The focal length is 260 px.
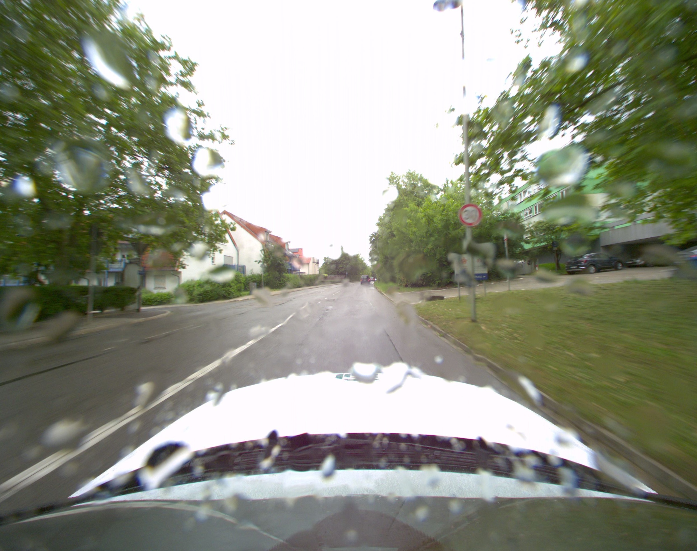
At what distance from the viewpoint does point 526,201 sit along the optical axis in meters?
9.13

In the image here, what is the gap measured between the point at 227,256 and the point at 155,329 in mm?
29122

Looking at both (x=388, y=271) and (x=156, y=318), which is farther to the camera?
(x=388, y=271)

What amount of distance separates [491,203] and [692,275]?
355 inches

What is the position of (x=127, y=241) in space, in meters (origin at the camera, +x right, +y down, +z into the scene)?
(-10.54, -1.49, 12.16)

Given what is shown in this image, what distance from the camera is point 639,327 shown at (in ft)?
16.7

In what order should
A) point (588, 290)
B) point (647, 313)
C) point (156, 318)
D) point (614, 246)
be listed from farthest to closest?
point (614, 246) > point (156, 318) > point (588, 290) > point (647, 313)

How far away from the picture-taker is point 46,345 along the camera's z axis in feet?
21.8

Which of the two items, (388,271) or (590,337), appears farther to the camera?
(388,271)

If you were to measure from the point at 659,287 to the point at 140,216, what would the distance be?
60.4 feet

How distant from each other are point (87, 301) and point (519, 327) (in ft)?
52.2

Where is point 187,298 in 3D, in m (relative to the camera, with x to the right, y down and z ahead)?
(-14.99, 2.21, 23.48)

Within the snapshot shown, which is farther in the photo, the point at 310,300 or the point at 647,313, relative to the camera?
the point at 310,300

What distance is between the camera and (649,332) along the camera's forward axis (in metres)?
4.83

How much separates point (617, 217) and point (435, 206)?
4.77 metres

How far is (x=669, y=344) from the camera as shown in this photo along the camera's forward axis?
13.7 ft

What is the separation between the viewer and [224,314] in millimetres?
11238

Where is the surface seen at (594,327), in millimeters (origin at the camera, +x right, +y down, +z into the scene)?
(5047, 1099, 5469)

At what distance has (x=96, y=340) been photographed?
6.95m

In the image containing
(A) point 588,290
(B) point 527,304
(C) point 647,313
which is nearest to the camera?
(C) point 647,313

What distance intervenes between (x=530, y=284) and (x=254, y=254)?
108ft

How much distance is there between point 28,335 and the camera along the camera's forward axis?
746 centimetres

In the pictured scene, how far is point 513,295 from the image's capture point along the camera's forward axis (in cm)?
1146
